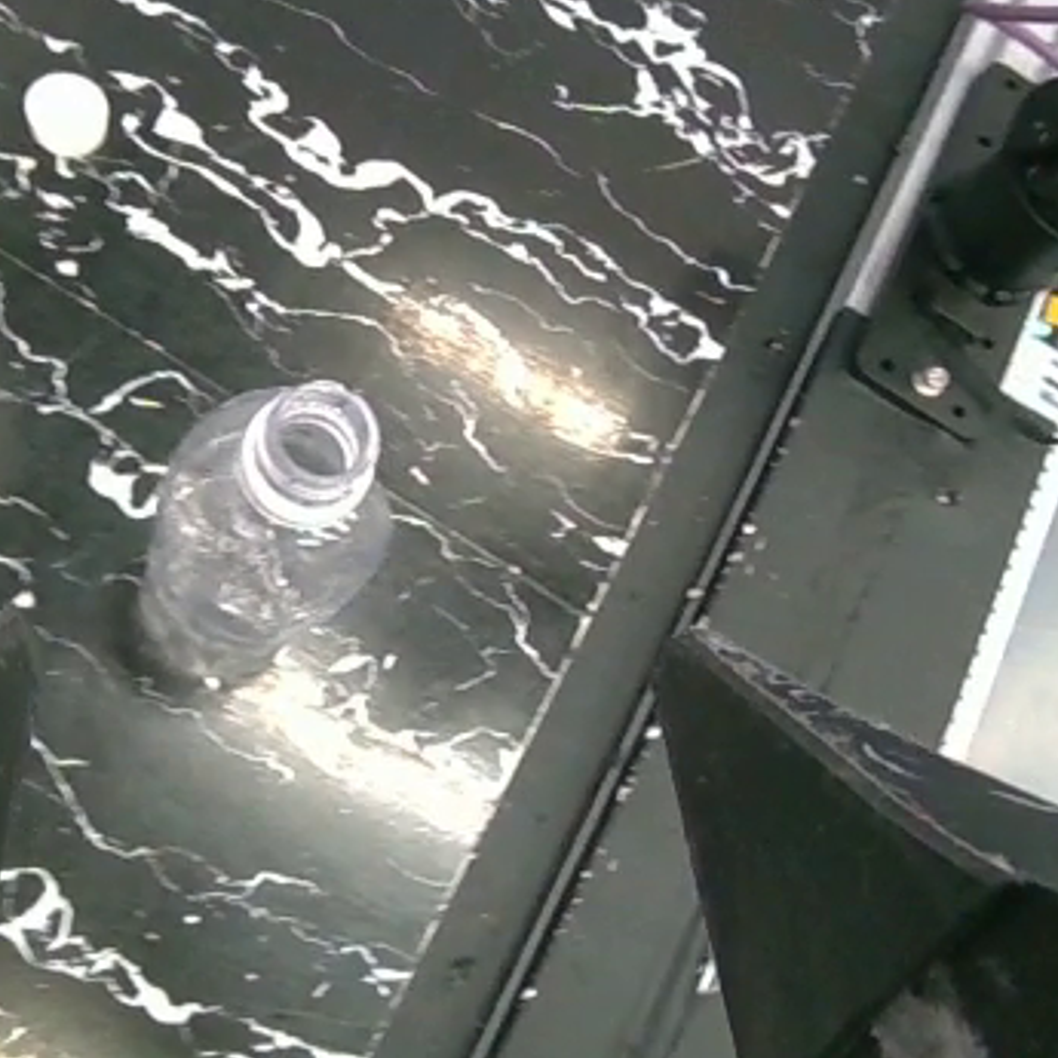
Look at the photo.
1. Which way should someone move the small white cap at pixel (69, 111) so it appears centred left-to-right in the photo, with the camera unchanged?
Right
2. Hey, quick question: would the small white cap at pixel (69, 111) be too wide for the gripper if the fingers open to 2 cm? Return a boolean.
True
